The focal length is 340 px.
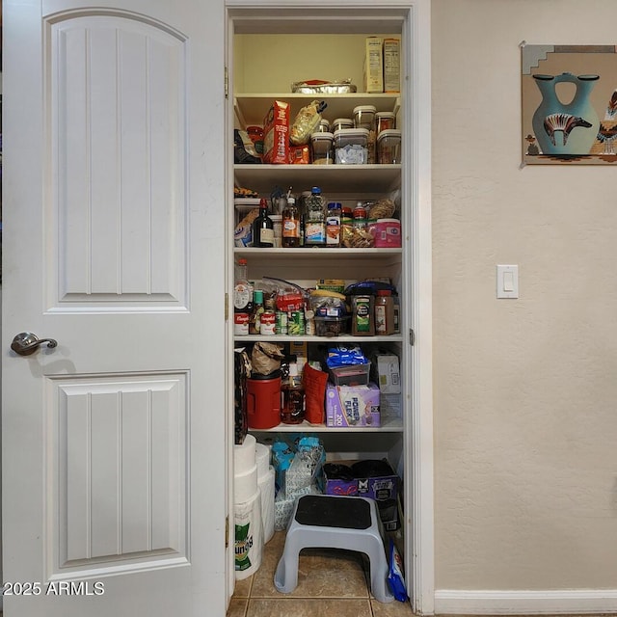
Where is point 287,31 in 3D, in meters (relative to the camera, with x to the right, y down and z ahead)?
(-0.08, -1.02, 1.24)

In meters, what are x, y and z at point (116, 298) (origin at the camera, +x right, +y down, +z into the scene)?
(-0.60, -0.03, 1.05)

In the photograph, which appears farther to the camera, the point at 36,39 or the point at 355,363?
the point at 355,363

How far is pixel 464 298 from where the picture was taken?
1174 mm

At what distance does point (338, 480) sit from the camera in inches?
62.6

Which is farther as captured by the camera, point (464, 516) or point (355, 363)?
point (355, 363)

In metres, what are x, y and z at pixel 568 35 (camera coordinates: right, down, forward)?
(0.89, -0.93, 1.15)

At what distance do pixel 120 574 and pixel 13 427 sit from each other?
0.56 m

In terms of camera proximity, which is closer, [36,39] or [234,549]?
[36,39]

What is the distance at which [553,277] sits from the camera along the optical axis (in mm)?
1169

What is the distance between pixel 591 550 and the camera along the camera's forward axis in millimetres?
1180

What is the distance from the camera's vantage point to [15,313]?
100 cm

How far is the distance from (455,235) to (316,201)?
70 cm

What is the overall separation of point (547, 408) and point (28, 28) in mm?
2046

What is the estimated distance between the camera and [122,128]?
104cm

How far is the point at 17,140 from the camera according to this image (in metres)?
1.00

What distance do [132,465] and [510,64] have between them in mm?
1826

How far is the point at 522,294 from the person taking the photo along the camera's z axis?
1172mm

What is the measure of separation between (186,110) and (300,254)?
779 millimetres

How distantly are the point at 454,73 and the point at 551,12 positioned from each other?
0.38 m

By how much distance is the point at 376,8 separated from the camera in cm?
114

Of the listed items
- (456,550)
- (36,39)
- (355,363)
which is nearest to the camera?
(36,39)

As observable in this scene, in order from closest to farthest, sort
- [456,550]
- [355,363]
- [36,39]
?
[36,39] < [456,550] < [355,363]
